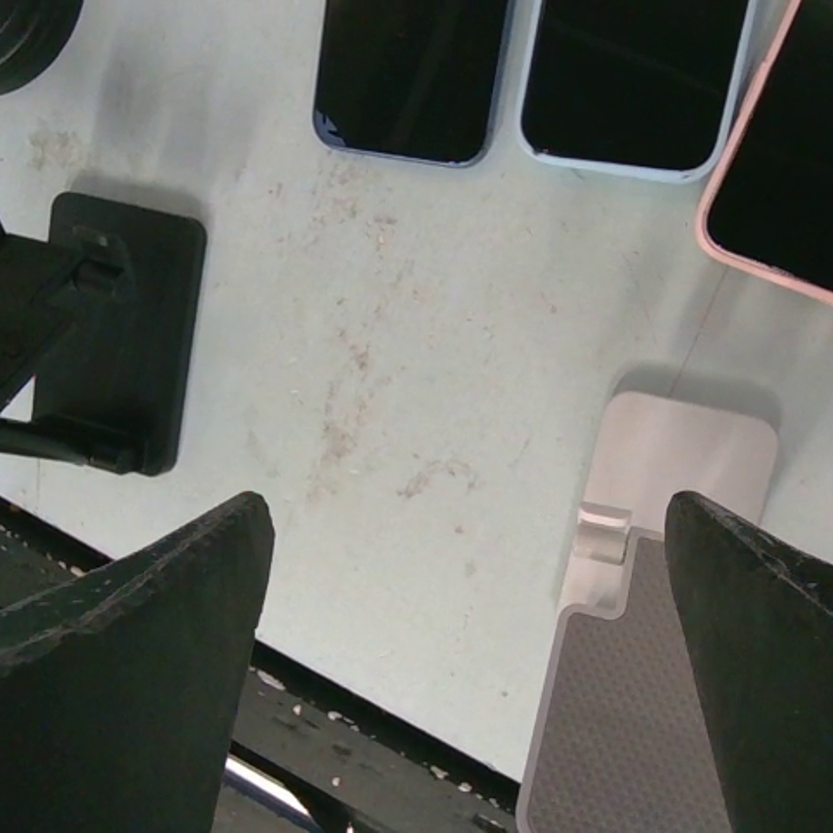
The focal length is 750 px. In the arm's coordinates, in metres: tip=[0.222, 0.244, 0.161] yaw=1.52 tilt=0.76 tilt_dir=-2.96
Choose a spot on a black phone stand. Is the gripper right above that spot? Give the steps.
Black phone stand: at (65, 311)
Where the gripper would land: (553, 406)
Offset right in the picture ≈ -0.156 m
Offset up in the picture ≈ 0.040 m
Picture right, in the arm's axes = (cos(yaw), sin(yaw)) = (cos(1.52), sin(1.52)) = (0.051, 0.999)
Picture up, in the arm's axes = (-sin(yaw), cos(yaw)) = (-0.999, 0.051)
Move = offset right · picture right + offset up · picture up = -0.156 · (0.051, 0.999) + 0.040 · (-0.999, 0.051) = (-0.048, -0.154) m
Goal = tip + move = (0.222, 0.244) + (-0.048, -0.154) = (0.174, 0.090) m
Distance to move = √((-0.048)² + (-0.154)²) = 0.161 m
Lined up (within 0.02 m)? 0.161 ≥ 0.02, so no
